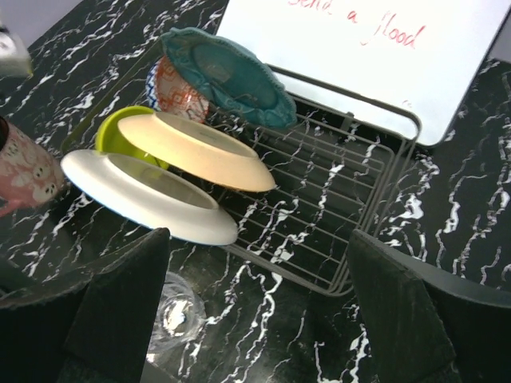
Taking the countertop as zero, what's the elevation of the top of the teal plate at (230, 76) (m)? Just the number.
0.199

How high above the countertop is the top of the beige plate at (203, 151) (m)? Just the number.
0.181

